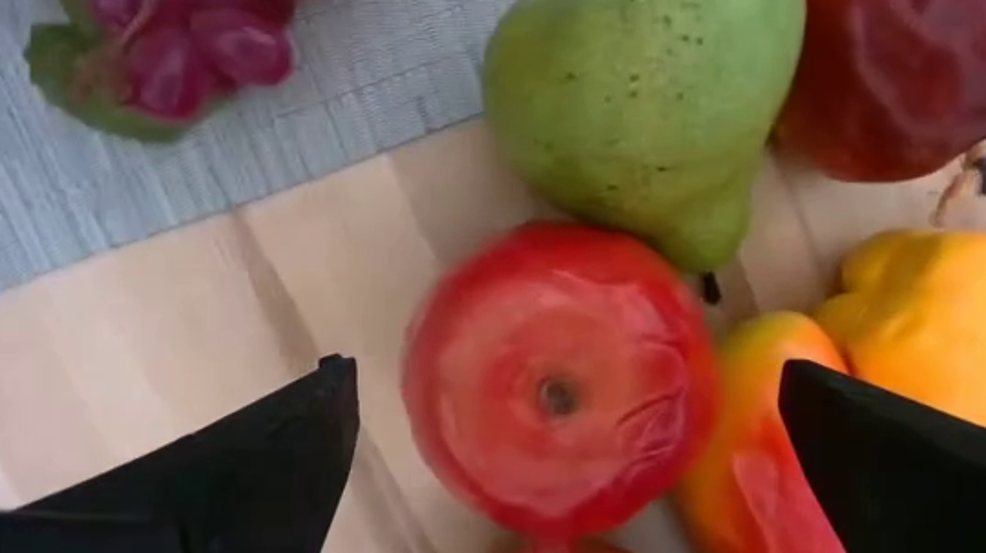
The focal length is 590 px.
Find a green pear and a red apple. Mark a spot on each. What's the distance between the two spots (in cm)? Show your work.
Green pear: pixel (647, 73), depth ≈ 12.1 cm
Red apple: pixel (555, 376), depth ≈ 12.3 cm
Gap in the image plane ≈ 6.5 cm
Depth gap = 12.3 - 12.1 = 0.2 cm
Distance = √(gap in the image plane² + depth gap²) = √(6.5² + 0.2²) = 6.5 cm
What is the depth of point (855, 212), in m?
0.207
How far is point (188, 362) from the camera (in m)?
0.175
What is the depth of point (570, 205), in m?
0.142
